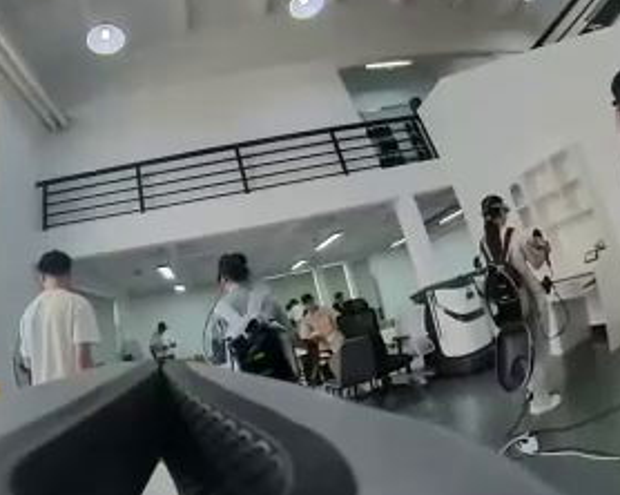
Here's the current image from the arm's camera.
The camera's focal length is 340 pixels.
farther object (the spot at x=103, y=206 | the spot at x=355, y=159):
the spot at x=355, y=159
the spot at x=415, y=59 minus the spot at x=50, y=36 depth:
2.59 meters
camera-to-spot at x=50, y=134 distance:
4.15 meters
the spot at x=357, y=195 z distance from camera:
4.98 meters
viewer distance to the spot at x=159, y=99:
4.74 meters
